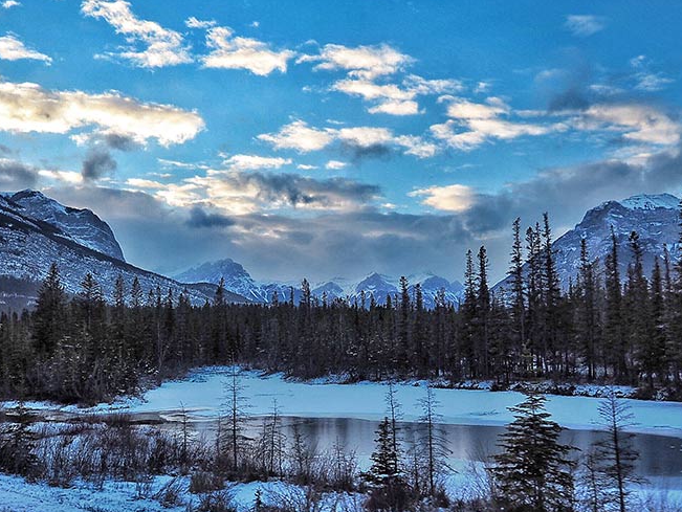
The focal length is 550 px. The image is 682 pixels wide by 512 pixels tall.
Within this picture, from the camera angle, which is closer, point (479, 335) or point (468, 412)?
point (468, 412)

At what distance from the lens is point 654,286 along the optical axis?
58.1m

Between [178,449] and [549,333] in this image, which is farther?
[549,333]

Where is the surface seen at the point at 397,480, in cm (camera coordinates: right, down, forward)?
(143, 567, 1386)

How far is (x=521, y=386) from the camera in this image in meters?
53.8

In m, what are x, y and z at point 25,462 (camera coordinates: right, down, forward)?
(-9.45, 6.19, 16.46)

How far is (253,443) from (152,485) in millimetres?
11078

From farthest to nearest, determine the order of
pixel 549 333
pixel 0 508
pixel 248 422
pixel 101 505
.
pixel 549 333 > pixel 248 422 > pixel 101 505 > pixel 0 508

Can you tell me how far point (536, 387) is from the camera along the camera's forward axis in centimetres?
1366

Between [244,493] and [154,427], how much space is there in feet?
64.9

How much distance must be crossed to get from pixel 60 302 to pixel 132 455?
187 feet

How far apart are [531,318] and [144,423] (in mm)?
46641

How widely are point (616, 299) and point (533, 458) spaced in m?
51.3

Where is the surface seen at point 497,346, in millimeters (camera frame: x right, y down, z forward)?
(18167, 10499, 63934)

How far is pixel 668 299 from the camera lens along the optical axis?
52.7 meters

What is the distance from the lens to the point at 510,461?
1275 centimetres

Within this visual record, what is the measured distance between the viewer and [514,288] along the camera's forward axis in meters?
61.8

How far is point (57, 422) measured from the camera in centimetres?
3491

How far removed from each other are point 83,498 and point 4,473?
4.94 meters

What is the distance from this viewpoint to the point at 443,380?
6701 cm

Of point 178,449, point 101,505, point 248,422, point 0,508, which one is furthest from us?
point 248,422

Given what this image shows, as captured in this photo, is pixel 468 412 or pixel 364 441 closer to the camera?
pixel 364 441

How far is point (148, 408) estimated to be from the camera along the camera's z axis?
156ft
